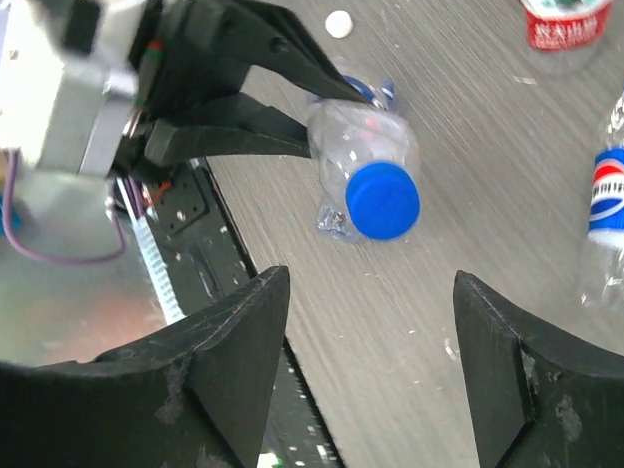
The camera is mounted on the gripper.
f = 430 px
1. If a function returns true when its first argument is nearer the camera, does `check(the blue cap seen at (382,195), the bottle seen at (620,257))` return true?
yes
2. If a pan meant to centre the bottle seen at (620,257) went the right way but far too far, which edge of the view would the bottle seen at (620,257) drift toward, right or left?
left
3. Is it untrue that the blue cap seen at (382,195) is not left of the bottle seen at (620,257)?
yes
